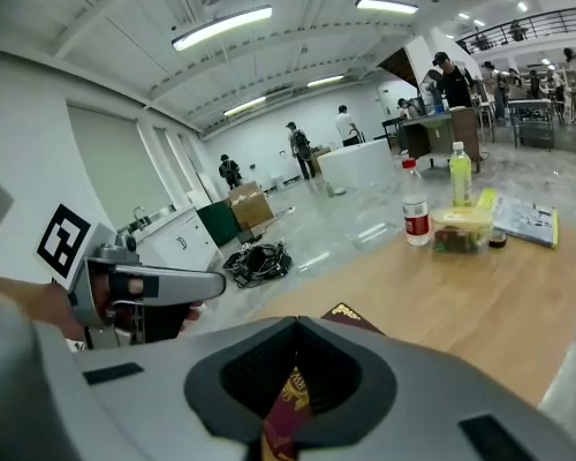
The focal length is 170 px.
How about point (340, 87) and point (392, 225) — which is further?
point (340, 87)

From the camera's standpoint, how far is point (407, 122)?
165.2 centimetres

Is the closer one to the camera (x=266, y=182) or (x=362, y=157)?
(x=362, y=157)

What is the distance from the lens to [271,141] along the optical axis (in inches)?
188.00

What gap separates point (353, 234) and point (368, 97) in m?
5.605

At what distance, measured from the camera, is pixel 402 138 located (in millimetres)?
3222

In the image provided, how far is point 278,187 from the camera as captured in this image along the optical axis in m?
5.175

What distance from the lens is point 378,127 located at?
15.663ft

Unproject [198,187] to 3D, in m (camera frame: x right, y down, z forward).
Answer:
(-1.979, -0.954, 3.589)

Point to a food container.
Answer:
[464, 228]

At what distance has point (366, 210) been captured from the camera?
1.696m

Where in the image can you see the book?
(285, 413)

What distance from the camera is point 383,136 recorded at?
15.960 ft

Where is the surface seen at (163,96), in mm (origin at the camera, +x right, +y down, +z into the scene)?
(-2109, -2225, 2128)

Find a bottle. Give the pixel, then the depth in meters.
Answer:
[415, 219], 0.362 meters

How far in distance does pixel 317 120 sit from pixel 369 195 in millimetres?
3894

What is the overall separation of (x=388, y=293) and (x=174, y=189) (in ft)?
10.578

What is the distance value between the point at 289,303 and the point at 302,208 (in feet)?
7.706

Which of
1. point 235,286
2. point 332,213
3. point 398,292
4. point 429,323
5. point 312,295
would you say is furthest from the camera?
point 332,213

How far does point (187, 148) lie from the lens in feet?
12.547

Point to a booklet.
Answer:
[527,221]
